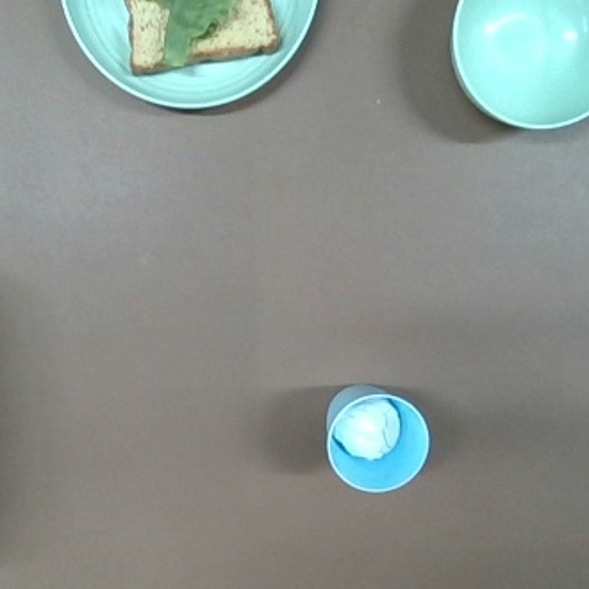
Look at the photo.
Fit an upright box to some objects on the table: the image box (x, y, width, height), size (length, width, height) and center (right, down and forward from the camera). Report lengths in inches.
small blue cup: [327, 386, 103, 107]; [2.9, 2.7, 3.2]; [2.4, 4.5, 22.2] in

